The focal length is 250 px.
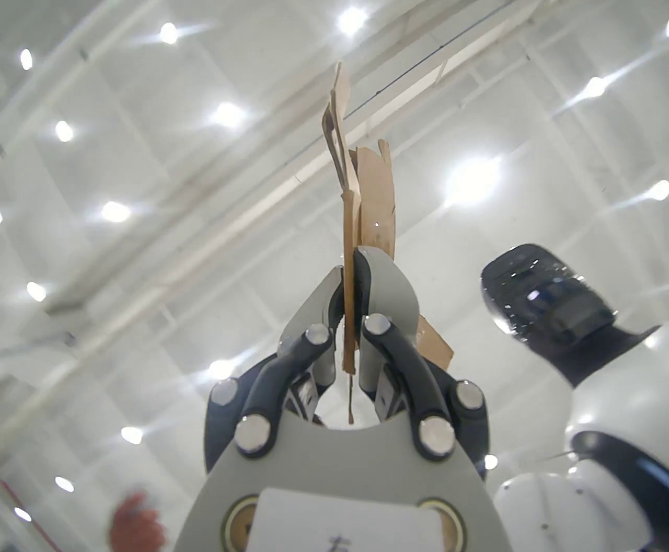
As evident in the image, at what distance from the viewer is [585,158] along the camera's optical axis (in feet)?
12.939

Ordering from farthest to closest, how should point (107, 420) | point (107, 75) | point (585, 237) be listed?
point (107, 420)
point (585, 237)
point (107, 75)

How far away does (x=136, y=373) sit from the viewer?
470.8 centimetres

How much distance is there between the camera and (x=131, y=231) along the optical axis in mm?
4207

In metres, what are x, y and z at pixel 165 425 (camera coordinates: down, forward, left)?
(3.026, 4.667, 3.387)

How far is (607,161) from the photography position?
3.910 metres

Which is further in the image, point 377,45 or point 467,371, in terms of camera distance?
point 467,371

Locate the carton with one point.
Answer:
[373, 204]

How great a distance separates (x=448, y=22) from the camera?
388.1cm

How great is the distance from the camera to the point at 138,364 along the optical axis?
470.6 cm

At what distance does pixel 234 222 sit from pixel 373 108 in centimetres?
282.5

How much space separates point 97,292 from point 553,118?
342.21 inches

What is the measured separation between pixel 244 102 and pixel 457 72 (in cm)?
348.5

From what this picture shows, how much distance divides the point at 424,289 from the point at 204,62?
5.005 metres

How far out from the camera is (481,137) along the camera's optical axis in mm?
4112

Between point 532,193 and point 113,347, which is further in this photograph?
point 113,347

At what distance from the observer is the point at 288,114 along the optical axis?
3959 mm

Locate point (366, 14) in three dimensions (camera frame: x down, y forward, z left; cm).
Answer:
(-391.6, 366.9, -39.3)
